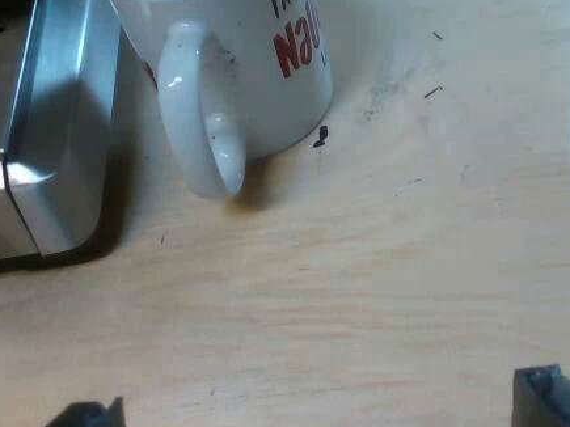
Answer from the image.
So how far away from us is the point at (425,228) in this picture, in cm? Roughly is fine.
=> 33
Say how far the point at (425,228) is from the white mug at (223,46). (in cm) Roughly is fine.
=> 11
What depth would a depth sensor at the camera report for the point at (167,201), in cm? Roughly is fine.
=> 37
